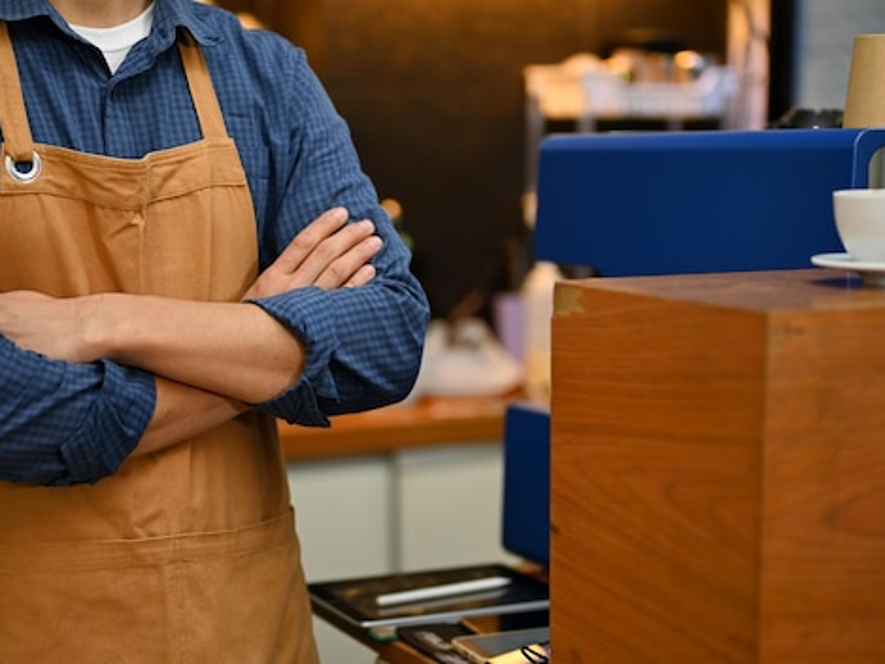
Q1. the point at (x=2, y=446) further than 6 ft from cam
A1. Yes.

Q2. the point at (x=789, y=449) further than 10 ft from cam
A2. No.

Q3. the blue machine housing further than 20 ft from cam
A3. No.

